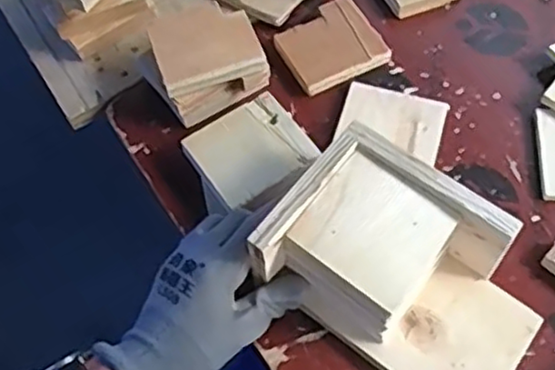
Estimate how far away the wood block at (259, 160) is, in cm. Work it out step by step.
Opposite edges: (208, 212), (319, 148)
Actual size ≈ 10.9 cm
Size in pixels = √((319 − 208)² + (212 − 148)²) = 128 px
Focal length ≈ 680 px
Depth = focal length × actual size / size in pixels = 680 × 10.9 / 128 = 57.9 cm
